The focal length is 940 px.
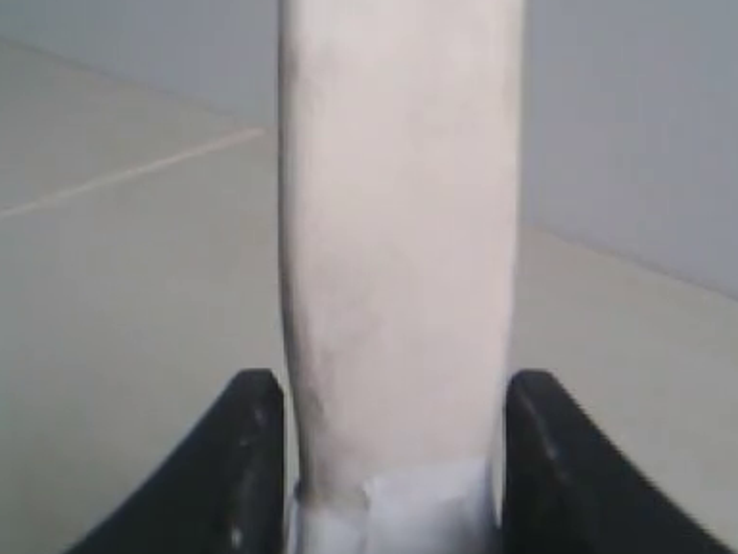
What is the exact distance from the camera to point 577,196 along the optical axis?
18.98 inches

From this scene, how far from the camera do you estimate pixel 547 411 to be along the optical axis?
0.320 feet

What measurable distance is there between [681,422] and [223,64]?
489 mm

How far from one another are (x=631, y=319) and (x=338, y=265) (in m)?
0.350

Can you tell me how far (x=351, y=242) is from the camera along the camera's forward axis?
0.294ft

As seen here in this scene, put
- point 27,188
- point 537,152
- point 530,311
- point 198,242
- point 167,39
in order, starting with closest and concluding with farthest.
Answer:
point 530,311, point 537,152, point 198,242, point 27,188, point 167,39

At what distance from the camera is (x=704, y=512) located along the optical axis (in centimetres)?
31.4

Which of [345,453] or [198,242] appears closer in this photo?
[345,453]

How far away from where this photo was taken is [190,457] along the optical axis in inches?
3.52

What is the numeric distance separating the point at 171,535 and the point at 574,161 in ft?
1.392

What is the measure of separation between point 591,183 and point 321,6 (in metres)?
0.405

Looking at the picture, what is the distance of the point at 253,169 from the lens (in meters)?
0.643

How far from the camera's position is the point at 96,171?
677 millimetres

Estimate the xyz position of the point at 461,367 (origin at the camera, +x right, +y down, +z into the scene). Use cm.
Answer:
(0.9, 0.9, 9.4)

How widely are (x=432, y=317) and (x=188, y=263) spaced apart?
1.457 ft

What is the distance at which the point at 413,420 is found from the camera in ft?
0.307

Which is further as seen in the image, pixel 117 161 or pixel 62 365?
pixel 117 161

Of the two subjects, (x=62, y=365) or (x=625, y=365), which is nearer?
(x=625, y=365)

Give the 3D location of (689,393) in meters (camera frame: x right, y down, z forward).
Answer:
(0.123, 0.044, 0.368)

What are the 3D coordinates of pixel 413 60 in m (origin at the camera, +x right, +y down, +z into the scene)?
(0.004, -0.020, 0.086)

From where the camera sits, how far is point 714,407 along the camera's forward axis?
0.360 m

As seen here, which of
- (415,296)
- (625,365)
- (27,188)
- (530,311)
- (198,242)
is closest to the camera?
(415,296)

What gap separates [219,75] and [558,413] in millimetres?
679
